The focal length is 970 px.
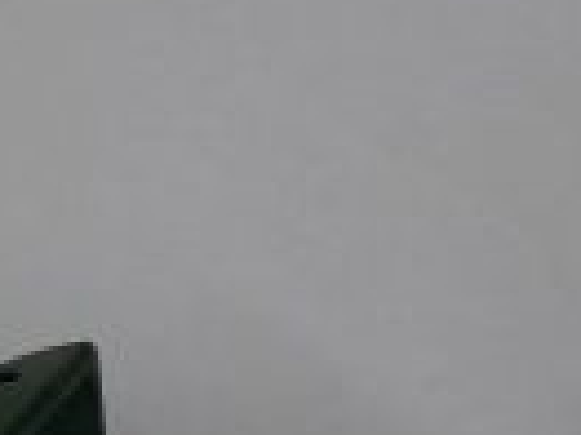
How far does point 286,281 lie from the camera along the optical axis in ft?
0.502

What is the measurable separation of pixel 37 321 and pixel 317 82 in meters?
0.073

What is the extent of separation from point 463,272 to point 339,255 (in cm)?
2.1

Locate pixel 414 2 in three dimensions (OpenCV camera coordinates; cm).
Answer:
(2.7, -4.5, 21.0)

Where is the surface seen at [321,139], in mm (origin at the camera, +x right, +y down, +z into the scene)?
(6, -14, 176)

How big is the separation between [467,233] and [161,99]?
0.193 feet

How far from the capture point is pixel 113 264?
150 millimetres

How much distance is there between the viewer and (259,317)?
14.7 cm

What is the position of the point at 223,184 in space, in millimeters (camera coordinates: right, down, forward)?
(-11, -5, 165)

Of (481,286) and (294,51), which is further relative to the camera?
(294,51)

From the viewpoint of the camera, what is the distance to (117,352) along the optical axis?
139 millimetres

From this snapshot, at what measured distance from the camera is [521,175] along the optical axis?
17.8 cm

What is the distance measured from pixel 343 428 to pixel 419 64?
0.087 m

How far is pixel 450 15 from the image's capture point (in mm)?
209

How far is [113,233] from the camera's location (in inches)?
6.08

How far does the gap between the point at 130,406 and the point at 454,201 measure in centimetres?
6.9

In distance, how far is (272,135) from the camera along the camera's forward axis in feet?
0.574

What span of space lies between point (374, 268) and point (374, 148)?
0.028 m

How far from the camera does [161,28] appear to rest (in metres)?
0.190
